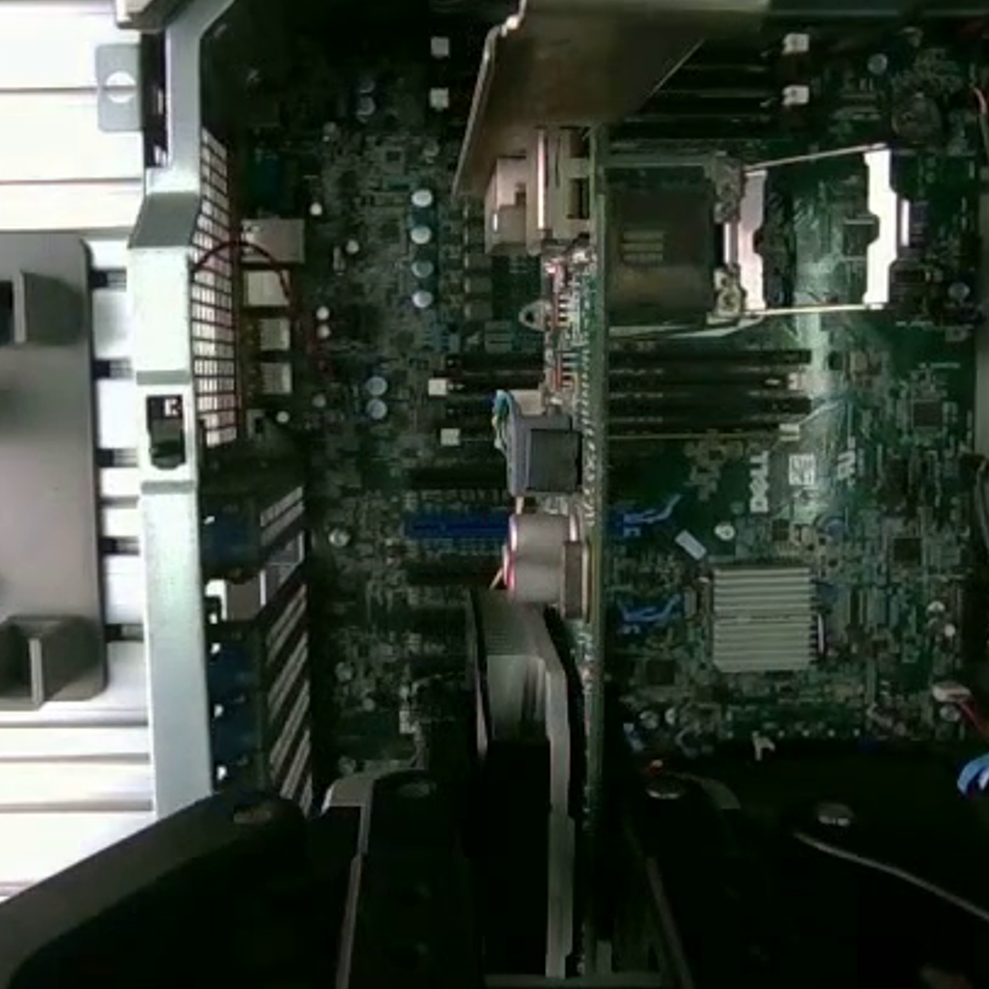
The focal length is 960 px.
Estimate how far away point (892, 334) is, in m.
0.405
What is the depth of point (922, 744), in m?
0.417
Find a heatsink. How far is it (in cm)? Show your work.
Position in the image: (761, 615)
Edges: (761, 566), (761, 673)
Size in pixels = 673 - 566 = 107 px
Real size ~ 4.6 cm
Distance = focal length * real size / size in pixels = 960 * 4.6 / 107 = 41.3 cm
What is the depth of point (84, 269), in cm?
41.9
